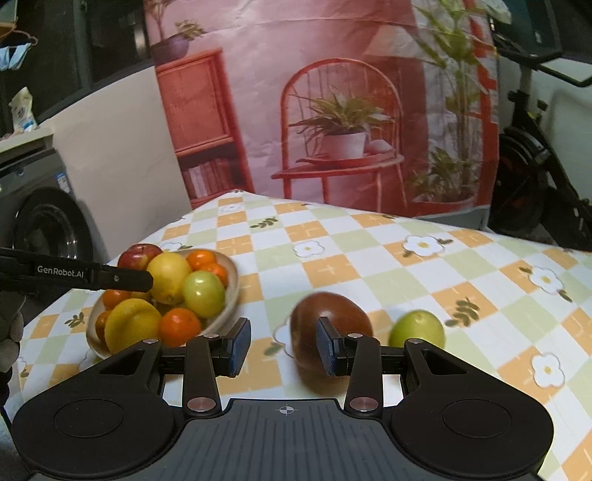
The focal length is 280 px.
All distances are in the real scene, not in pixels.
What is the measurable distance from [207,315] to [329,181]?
717mm

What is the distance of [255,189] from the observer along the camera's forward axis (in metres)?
0.843

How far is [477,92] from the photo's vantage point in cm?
71.0

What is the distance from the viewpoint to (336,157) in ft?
2.702

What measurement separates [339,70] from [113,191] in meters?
1.032

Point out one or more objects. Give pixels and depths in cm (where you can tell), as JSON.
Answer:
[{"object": "dark apple", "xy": [338, 307], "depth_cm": 18.5}, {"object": "fruit bowl", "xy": [231, 285]}]

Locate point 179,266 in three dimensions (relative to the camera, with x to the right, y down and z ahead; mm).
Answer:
(-111, 8, 281)

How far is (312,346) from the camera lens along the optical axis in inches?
6.94

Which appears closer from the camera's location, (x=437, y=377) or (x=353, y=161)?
(x=437, y=377)

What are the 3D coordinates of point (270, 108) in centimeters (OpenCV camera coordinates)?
(-3.9, -43.9, 72.1)

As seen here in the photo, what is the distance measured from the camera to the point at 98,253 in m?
1.166

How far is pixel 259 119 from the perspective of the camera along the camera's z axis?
0.734 m

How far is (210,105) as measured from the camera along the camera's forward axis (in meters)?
0.689

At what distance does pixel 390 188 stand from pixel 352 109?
30.9 cm

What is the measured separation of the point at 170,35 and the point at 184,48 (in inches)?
2.75

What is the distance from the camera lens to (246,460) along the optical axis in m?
0.038

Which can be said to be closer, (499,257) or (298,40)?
(499,257)

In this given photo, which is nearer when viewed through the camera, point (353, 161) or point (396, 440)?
point (396, 440)
